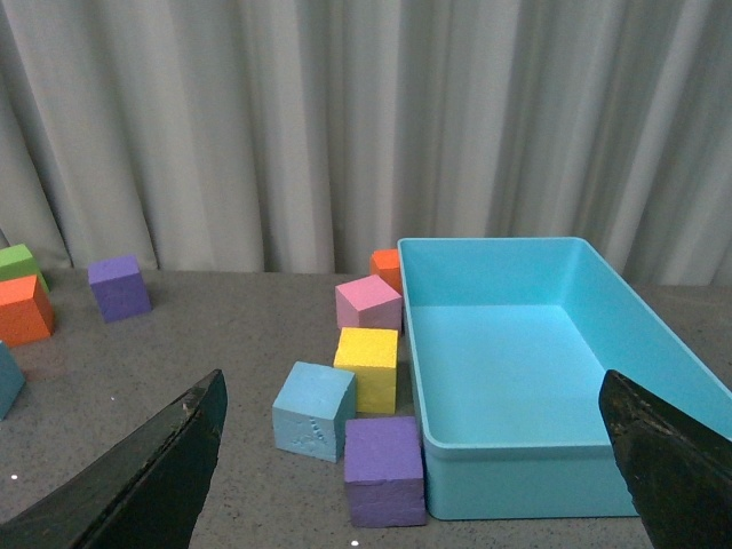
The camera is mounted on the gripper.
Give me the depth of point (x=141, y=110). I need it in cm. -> 62.7 centimeters
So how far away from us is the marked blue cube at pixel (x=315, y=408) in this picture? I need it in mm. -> 394 millimeters
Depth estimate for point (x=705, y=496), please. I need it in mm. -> 72 millimeters
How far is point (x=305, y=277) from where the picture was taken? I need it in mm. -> 713 millimeters
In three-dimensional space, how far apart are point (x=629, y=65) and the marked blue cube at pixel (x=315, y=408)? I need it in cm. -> 59.4 centimeters
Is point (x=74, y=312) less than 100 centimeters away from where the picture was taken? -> Yes
